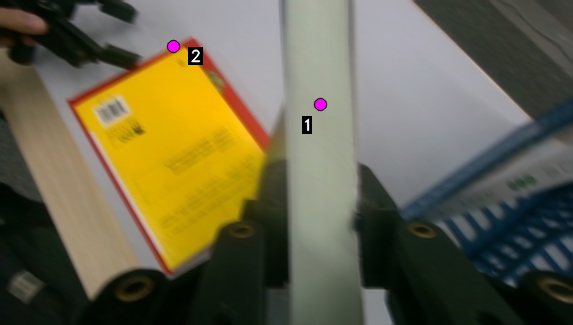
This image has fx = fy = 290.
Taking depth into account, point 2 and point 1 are 39 cm apart.
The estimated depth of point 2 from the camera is 40 cm.
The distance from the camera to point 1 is 7 cm.
